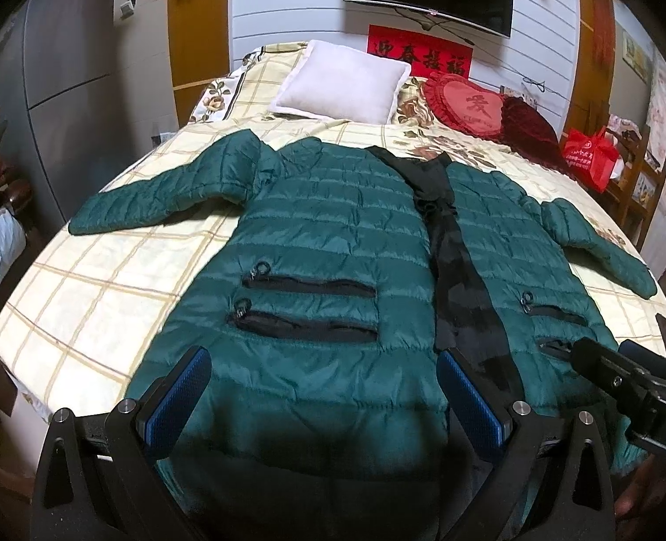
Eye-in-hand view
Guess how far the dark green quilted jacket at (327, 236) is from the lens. About 10.6 inches
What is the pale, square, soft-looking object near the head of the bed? It is a pillow or cushion.
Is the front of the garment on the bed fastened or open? The front of the garment is open.
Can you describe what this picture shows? A dark green quilted jacket is spread out on a bed with a cream checked cover and some cushions, with black and blue gripper jaws in the foreground.
